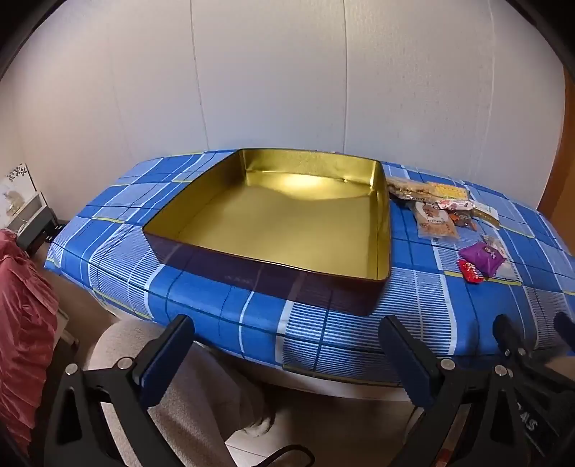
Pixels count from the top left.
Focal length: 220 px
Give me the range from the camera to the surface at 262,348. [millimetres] ~199 millimetres
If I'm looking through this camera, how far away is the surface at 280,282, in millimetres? ~192 millimetres
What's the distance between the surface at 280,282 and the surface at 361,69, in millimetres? ~502 millimetres
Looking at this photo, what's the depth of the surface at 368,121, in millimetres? ~441 millimetres
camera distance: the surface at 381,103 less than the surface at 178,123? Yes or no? Yes
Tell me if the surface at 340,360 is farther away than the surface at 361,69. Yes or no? No
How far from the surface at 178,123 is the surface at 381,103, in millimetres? ~574 millimetres
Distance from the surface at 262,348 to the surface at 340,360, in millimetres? ~76 millimetres
